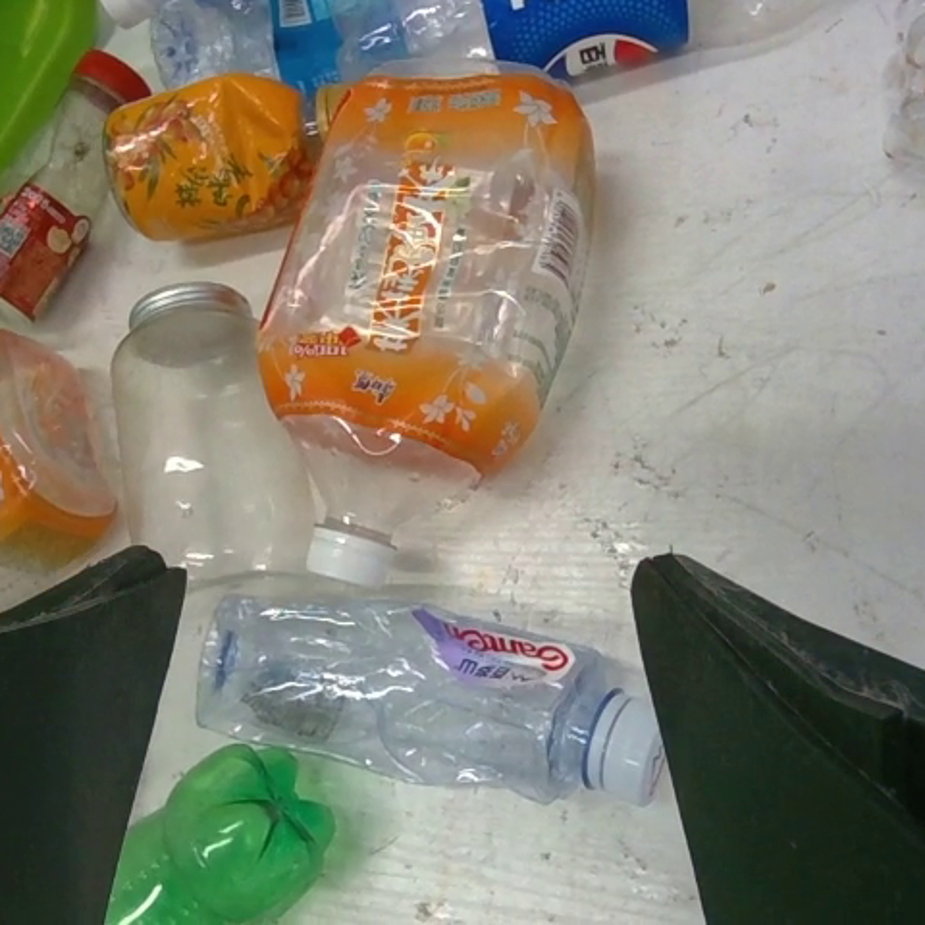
**If a person has spotted the orange bottle at (422, 307), is looking rightward in the picture the right advice for finding the green bottle at (224, 852)?**
no

**If the wrist camera rolled 180 degrees about its lens axis, on which side of the orange bottle at (422, 307) would the green bottle at (224, 852) appear, right or left?**
right

